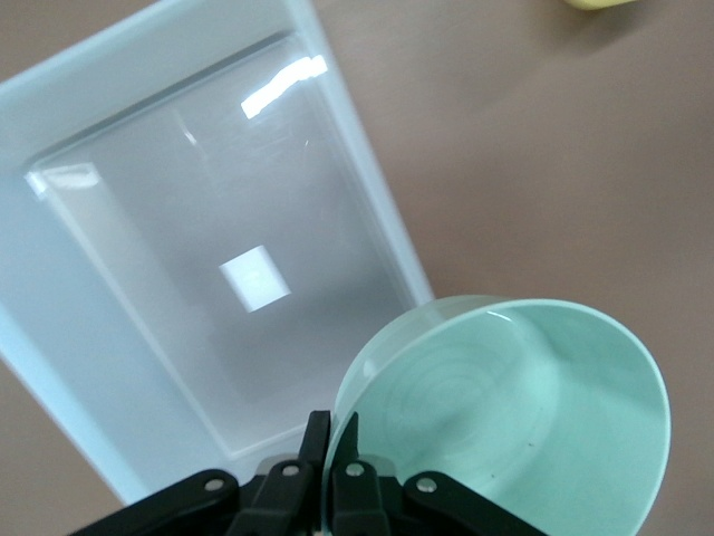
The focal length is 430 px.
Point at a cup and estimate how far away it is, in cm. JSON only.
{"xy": [531, 401], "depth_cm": 18.0}
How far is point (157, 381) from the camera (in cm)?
35.4
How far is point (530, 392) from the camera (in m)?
0.180
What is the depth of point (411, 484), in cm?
11.0
